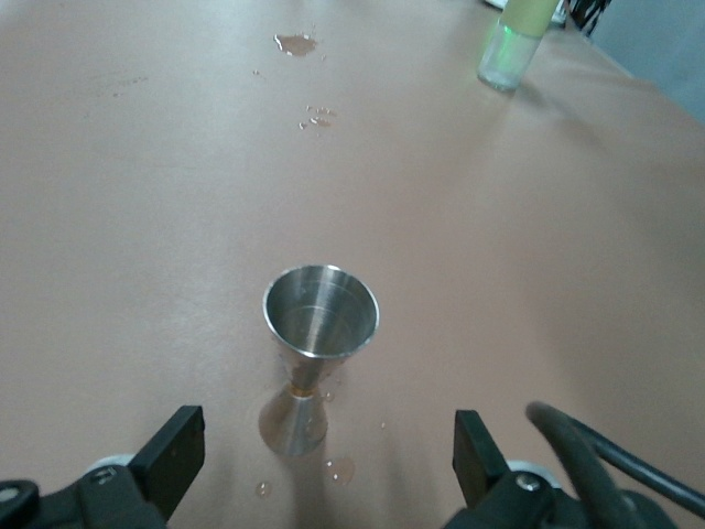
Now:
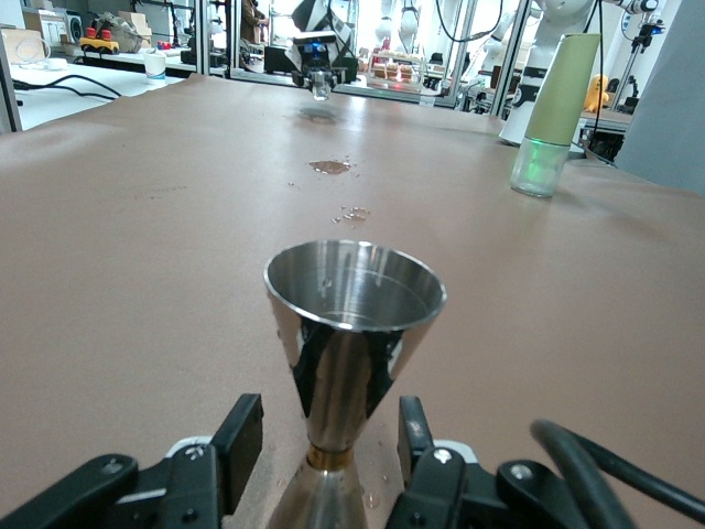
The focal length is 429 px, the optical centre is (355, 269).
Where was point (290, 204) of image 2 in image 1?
[256, 103]
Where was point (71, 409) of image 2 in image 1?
[104, 335]
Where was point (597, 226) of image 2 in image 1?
[548, 132]
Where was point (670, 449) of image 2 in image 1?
[537, 354]
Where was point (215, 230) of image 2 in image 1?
[186, 141]
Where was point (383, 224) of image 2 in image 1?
[348, 130]
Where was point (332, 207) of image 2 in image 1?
[298, 107]
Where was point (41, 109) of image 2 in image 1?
out of view
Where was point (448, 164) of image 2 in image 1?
[420, 40]
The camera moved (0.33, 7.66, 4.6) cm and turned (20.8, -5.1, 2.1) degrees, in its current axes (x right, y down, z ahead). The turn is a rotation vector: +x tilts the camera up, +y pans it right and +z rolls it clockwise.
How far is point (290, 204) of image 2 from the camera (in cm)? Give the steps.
In image 1: (256, 103)
Lens distortion: small
Corrected for the turn = (256, 103) rotated by (-20.8, 5.1, -2.1) degrees = (298, 270)
Disparity in y = 270 - 204 = 66 px
Pixels from centre = 270 - 269 = 1 px
Depth = (focal length * move down - pixels from centre * move ahead) / disparity = (429 * 7.66 - 1 * 4.6) / 66 = (3286.14 - 4.6) / 66 = 3281.54 / 66 = 49.7 cm
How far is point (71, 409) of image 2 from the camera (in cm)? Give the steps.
In image 1: (104, 335)
Lens distortion: small
Corrected for the turn = (104, 335) rotated by (-20.8, 5.1, -2.1) degrees = (129, 514)
Disparity in y = 514 - 409 = 105 px
Pixels from centre = 514 - 269 = 245 px
Depth = (focal length * move down - pixels from centre * move ahead) / disparity = (429 * 7.66 - 245 * 4.6) / 105 = (3286.14 - 1127) / 105 = 2159.14 / 105 = 20.6 cm
